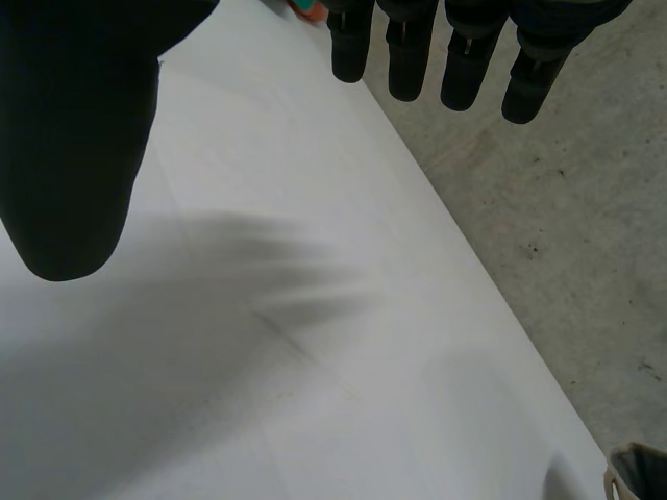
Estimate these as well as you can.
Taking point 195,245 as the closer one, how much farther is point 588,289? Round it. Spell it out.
thirty-six centimetres
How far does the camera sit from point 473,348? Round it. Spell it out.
forty-one centimetres
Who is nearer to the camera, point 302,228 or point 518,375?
point 302,228
